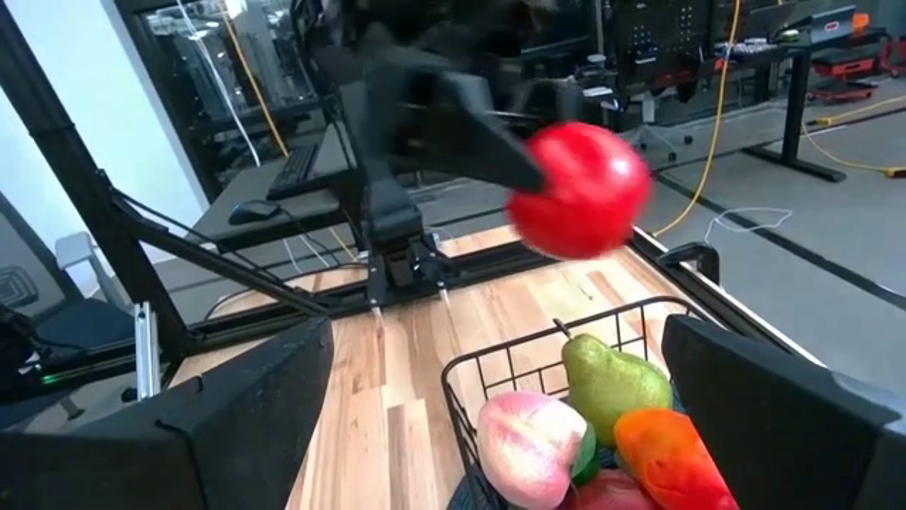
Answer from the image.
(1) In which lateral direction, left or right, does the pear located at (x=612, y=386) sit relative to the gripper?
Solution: right
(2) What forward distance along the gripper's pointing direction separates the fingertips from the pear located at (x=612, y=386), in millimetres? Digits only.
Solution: 194
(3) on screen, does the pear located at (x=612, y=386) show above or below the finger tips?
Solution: below
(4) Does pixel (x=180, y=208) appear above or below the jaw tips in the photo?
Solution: above
